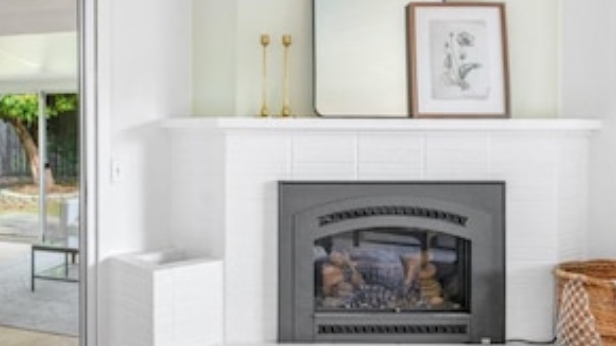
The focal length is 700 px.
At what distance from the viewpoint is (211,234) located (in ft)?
10.1

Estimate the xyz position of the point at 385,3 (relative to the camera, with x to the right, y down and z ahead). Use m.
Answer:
(0.32, -0.75, 3.18)

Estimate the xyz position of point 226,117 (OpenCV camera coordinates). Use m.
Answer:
(-0.36, -0.24, 3.05)

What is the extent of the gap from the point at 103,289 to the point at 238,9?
140 centimetres

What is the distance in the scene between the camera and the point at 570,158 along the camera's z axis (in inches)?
133

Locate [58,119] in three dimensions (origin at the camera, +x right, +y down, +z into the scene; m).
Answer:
(-2.63, -0.56, 7.04)

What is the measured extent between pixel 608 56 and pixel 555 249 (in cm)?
87

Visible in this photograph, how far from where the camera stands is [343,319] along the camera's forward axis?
316cm

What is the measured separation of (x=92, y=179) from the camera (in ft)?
9.86

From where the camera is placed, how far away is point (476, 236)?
3.25 metres

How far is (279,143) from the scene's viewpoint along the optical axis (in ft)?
10.0

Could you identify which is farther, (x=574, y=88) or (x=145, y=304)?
(x=574, y=88)

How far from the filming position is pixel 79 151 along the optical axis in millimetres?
3015

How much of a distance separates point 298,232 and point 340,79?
70cm

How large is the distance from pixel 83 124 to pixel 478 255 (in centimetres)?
183

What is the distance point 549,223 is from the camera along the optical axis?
3333 millimetres

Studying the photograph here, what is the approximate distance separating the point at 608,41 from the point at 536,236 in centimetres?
89

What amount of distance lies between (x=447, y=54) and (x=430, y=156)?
45 cm

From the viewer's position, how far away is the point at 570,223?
340 cm
